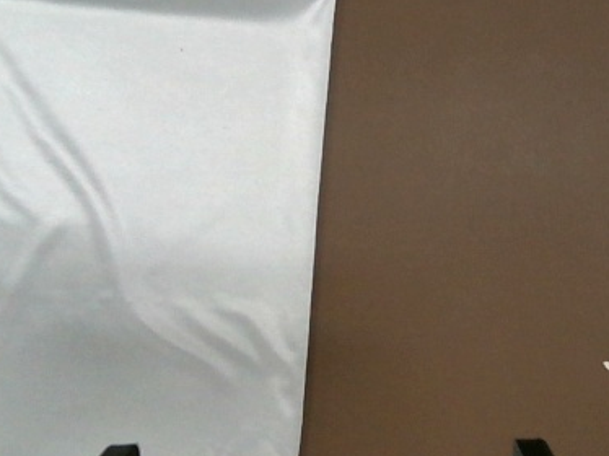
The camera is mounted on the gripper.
If I'm looking through this camera, how far away is the surface at (554, 134) (meters)? Roughly is fine.
0.60 m

Give me the depth of the surface at (396, 455). (Unit: meters) Roughly is fine.
0.64 m

Does the surface at (201, 375) sit beyond the 1 m mark from the camera? Return a boolean.
False

Is the surface at (0, 35) less than 0.4 m from the camera? Return a boolean.
False

So how far away from us is the surface at (62, 425) in this picture (meters)? Roughly is fine.
0.68 m

